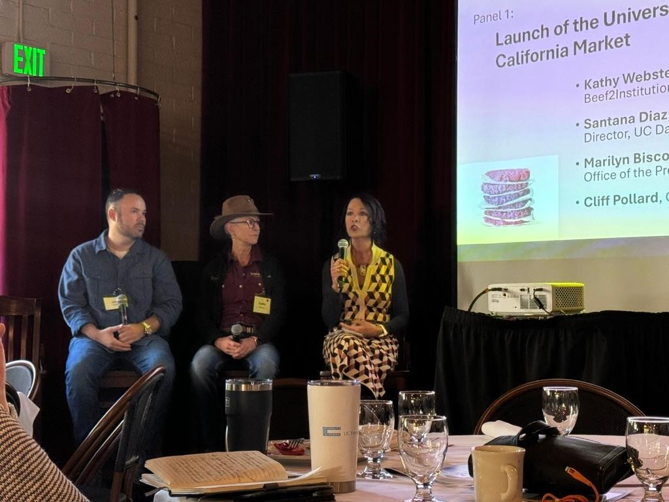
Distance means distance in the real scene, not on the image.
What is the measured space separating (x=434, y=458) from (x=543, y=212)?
119 inches

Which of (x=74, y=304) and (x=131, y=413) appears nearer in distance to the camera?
(x=131, y=413)

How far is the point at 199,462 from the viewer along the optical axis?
118cm

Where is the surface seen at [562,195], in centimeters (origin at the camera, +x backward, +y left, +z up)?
(-390, -107, 26)

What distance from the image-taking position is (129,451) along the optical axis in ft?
6.21

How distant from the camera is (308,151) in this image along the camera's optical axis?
4.57 metres

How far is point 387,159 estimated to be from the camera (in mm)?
4660

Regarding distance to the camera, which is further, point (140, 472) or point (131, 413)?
point (140, 472)

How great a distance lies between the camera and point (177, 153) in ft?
17.2

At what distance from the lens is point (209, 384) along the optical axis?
13.2ft

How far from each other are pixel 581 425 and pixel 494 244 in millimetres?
2127

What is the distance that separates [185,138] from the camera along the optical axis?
17.3 ft

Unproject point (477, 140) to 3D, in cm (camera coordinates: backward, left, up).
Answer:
(-426, -73, 56)

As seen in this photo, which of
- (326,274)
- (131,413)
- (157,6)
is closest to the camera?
(131,413)

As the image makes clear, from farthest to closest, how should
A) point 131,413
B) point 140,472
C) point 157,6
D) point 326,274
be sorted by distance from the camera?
point 157,6 → point 326,274 → point 140,472 → point 131,413

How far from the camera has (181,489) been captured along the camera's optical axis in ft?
3.52

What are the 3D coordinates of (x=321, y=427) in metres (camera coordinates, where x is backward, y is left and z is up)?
(-1.20, 0.02, -0.25)

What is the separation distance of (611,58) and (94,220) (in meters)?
2.64

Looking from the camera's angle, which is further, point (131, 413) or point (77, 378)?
point (77, 378)

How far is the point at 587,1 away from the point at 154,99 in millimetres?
2287

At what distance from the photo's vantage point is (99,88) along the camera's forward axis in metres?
4.48

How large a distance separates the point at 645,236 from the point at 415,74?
1.58 meters

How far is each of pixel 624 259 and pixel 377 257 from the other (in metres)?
1.15
